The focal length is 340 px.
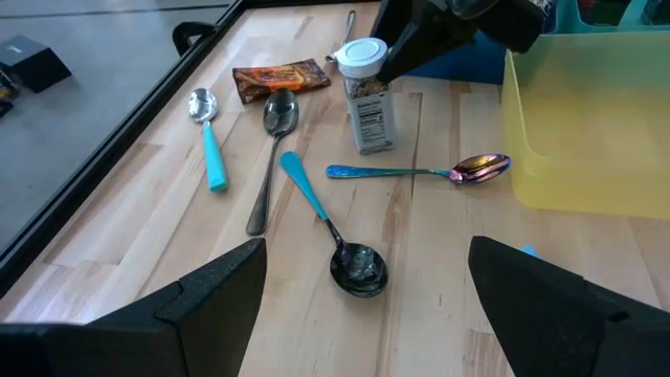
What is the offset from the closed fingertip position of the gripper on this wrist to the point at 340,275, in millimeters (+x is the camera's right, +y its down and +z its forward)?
(-8, 46, 151)

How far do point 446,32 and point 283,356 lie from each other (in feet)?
0.89

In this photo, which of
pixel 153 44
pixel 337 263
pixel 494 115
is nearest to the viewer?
pixel 337 263

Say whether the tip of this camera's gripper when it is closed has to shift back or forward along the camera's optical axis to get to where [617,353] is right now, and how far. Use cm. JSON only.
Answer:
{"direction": "back", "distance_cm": 5.3}

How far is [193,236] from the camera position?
0.33 metres

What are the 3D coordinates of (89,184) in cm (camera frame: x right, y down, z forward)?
(-28.6, -0.8, 38.6)

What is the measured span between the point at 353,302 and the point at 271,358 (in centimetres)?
7.2

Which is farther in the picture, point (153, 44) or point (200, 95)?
point (153, 44)

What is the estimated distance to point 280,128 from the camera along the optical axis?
0.40 metres

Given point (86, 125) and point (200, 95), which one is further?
point (86, 125)

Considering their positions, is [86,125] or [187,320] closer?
[187,320]

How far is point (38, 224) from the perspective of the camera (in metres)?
0.34

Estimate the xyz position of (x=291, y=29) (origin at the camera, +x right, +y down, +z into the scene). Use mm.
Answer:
(-81, -282, 589)

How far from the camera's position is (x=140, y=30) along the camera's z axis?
9.967 ft

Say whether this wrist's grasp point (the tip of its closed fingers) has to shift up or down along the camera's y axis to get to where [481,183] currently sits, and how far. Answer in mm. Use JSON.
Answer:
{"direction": "up", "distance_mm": 27}

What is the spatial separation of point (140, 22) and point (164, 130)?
3515mm

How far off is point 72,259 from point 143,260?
7.8 centimetres

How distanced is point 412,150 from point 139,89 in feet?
8.49

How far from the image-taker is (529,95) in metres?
0.39

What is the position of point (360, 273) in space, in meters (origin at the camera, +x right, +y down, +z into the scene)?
(0.017, 0.062, 0.254)

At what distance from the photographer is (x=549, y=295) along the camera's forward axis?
7.1cm

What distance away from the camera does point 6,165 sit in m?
2.02

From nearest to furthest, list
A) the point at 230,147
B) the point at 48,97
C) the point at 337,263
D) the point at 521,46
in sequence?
1. the point at 521,46
2. the point at 337,263
3. the point at 230,147
4. the point at 48,97

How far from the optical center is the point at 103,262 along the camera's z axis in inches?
12.64

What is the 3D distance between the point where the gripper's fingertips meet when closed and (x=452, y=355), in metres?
0.17

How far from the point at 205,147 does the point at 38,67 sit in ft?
10.08

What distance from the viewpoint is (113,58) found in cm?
275.1
